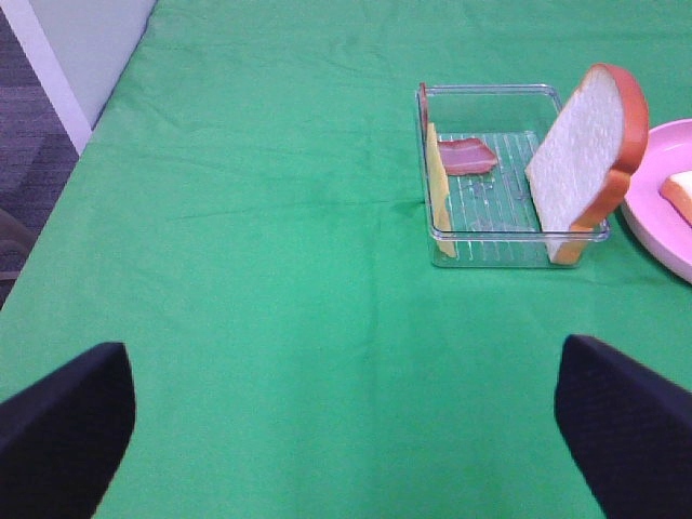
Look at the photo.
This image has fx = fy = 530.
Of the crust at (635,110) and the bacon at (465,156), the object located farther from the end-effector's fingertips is the bacon.
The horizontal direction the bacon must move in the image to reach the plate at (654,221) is right.
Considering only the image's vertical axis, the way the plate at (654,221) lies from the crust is down.
